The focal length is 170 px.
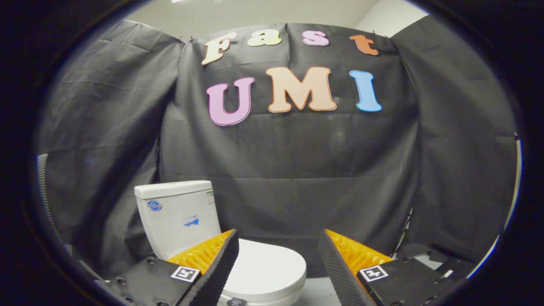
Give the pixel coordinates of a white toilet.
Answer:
(260,278)

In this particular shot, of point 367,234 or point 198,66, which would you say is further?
point 198,66

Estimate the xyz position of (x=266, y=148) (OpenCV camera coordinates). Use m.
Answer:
(-0.028, -0.024, 0.830)

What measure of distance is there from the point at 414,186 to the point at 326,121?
0.680 meters

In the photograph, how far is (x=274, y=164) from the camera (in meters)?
0.824

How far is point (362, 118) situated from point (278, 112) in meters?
0.435

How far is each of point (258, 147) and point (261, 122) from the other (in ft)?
0.488

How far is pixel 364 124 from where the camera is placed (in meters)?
0.743

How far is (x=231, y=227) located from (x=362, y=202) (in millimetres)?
747

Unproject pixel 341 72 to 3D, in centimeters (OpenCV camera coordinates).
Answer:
(37.6, -53.2, 77.1)

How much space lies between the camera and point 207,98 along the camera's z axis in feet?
2.975

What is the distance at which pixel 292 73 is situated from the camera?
0.800 m

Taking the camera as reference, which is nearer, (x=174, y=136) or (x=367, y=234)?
(x=367, y=234)

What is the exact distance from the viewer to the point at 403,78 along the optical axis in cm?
70.7

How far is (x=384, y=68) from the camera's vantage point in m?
0.728

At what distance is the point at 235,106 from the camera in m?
0.861

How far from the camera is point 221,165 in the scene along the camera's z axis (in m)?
0.862
